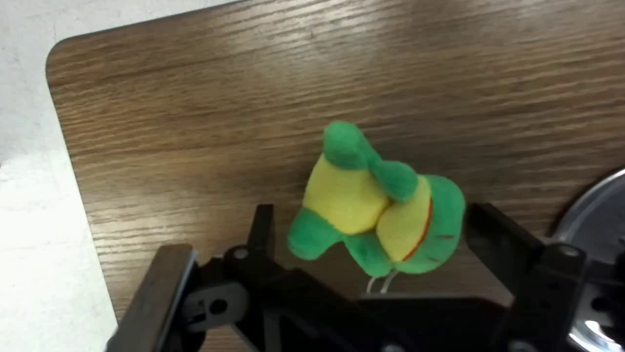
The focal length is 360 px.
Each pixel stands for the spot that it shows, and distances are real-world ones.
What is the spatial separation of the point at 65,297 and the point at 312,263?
4.008 ft

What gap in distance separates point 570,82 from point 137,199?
0.638 feet

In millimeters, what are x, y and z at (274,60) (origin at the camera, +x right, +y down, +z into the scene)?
(-16, -49, 151)

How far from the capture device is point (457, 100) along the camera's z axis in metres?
0.144

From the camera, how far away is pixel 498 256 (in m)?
0.129

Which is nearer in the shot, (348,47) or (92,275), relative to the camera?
(348,47)

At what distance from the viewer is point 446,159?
15.0cm

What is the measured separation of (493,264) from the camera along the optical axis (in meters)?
0.132

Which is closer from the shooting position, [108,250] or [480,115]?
[480,115]

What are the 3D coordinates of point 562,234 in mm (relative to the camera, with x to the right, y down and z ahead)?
(101, 23, 145)

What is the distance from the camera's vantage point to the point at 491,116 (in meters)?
0.143

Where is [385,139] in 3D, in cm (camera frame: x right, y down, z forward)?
(3.1, -1.6, 15.2)

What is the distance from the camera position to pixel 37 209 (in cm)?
102.3

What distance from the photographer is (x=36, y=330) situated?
1.132 meters

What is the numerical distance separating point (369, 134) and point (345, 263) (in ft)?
0.201

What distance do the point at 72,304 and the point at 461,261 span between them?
1.266m

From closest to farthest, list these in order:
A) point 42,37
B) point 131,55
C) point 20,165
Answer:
1. point 131,55
2. point 42,37
3. point 20,165

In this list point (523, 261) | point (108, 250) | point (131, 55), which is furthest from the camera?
point (108, 250)

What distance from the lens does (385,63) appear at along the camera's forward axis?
0.145 meters

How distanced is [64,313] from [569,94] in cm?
136.3

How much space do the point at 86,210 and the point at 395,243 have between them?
0.516 ft

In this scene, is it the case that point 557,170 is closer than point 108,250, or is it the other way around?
point 557,170

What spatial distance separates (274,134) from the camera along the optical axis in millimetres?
159
